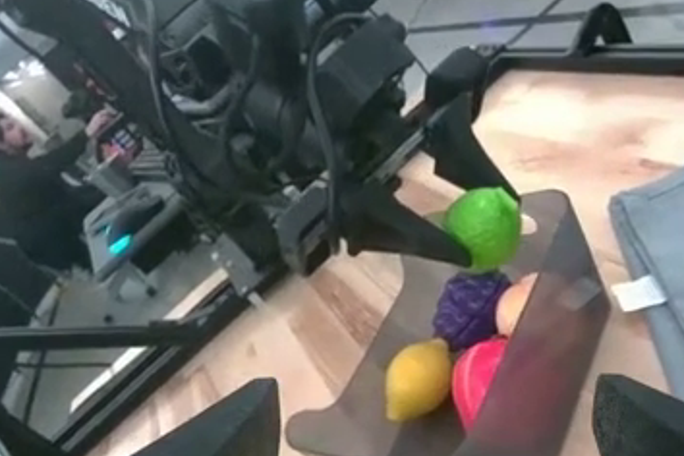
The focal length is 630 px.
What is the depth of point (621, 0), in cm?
292.5
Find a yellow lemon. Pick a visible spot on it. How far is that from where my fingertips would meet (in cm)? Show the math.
Where the fingertips would meet: pixel (439, 396), depth ~ 10.9 cm
Yellow lemon: pixel (418, 373), depth ~ 40.9 cm
Forward = object depth - fingertip depth = 40.9 - 10.9 = 30.0 cm
Right of the fingertips ~ 1.5 cm
Down from the fingertips ~ 3.6 cm
Distance = sqrt(forward**2 + right**2 + down**2) = sqrt(30.0**2 + 1.5**2 + 3.6**2) = 30.3 cm
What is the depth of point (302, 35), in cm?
36.6
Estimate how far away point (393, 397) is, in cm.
41.5
